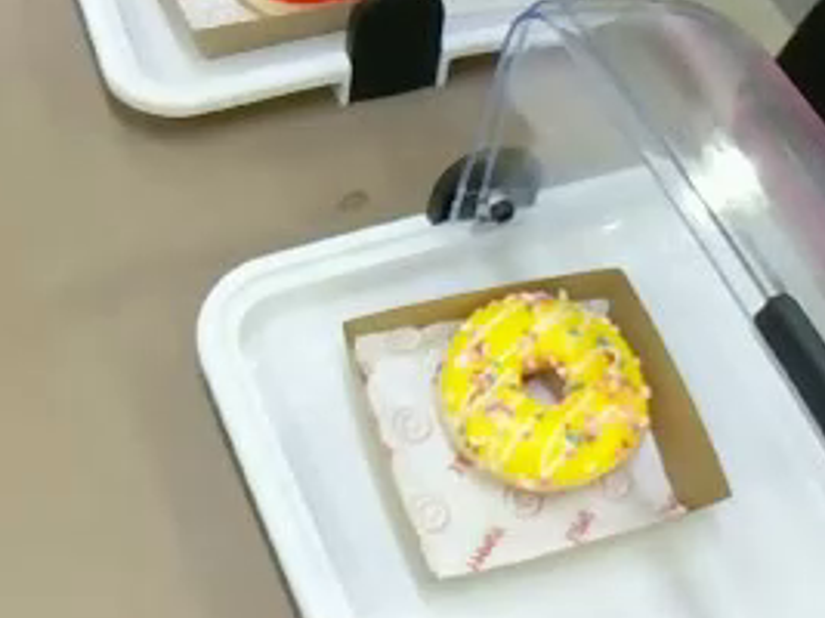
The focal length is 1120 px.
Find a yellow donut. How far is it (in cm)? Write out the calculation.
Pixel: (533, 335)
Opposite edges: (440, 392), (647, 392)
Size in pixels = 647 − 440 = 207 px
Actual size ≈ 9.3 cm
Distance = focal length × actual size ÷ size in pixels = 1120 × 9.3 ÷ 207 = 50.3 cm
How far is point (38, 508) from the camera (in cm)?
46.4
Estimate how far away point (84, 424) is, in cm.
48.8
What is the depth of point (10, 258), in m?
0.524
